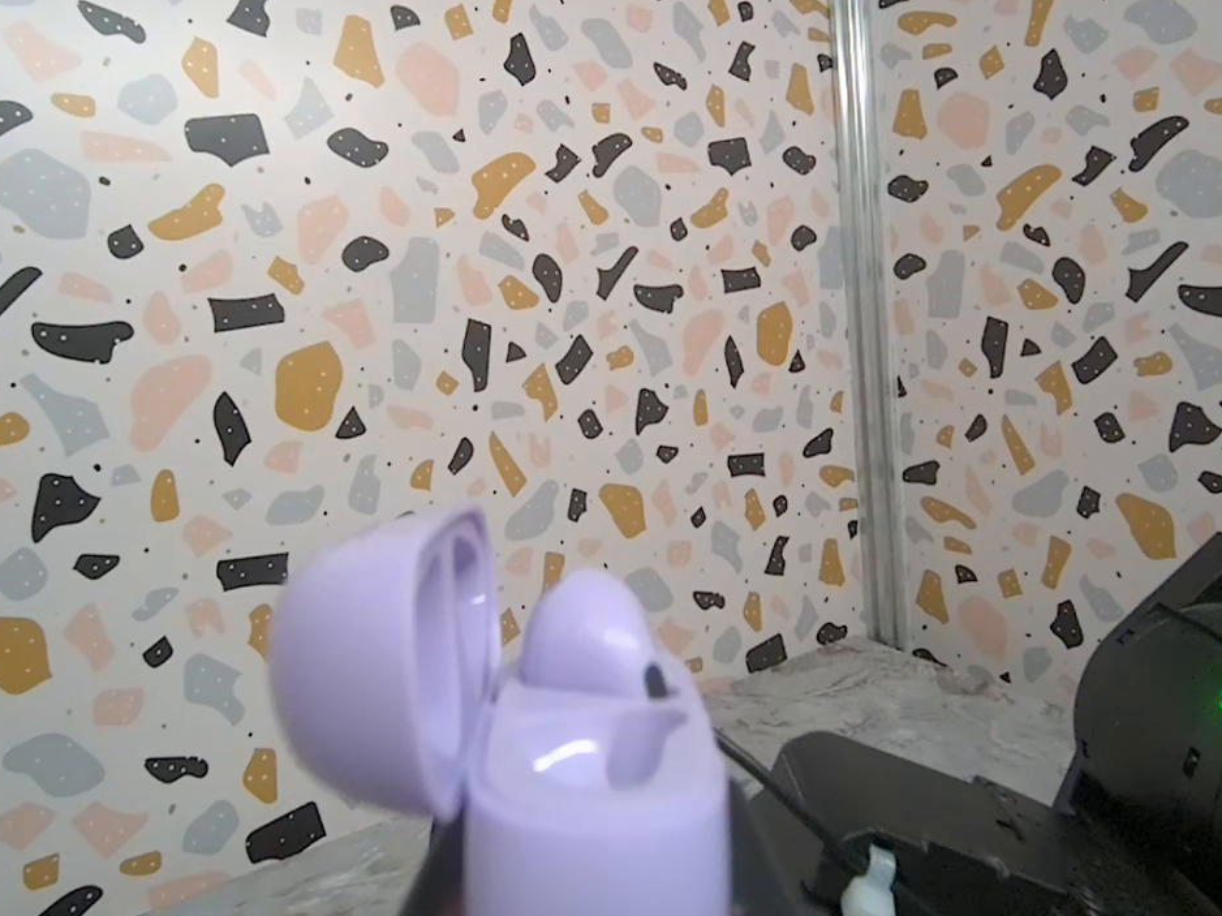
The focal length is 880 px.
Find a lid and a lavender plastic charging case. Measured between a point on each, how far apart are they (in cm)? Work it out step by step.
Lid: at (387, 649), depth: about 7.6 cm
Lavender plastic charging case: at (569, 747), depth: about 7.9 cm
Difference across the image: about 1.8 cm
Depth difference = 7.9 - 7.6 = 0.3 cm
Distance = sqrt(difference across the image^2 + depth difference^2) = sqrt(1.8^2 + 0.3^2) = 1.8 cm
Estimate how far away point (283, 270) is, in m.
0.68
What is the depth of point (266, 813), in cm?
67.3
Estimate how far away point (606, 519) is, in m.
0.84
